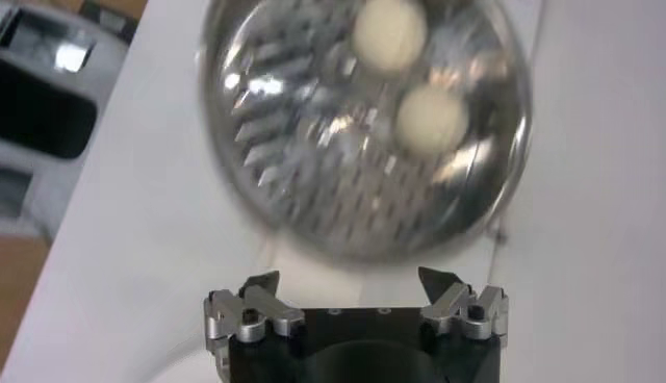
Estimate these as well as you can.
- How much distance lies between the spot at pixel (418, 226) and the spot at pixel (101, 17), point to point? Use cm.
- ~131.3 centimetres.
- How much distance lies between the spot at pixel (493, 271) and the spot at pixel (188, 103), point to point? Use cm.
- ~49.9 centimetres.
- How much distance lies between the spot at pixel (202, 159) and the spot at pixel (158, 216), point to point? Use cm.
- ~9.0 centimetres.
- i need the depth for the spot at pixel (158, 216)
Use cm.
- ~43.1 centimetres.
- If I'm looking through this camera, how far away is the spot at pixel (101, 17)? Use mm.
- ~1123 millimetres.
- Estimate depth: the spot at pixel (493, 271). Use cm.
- ~52.2 centimetres.
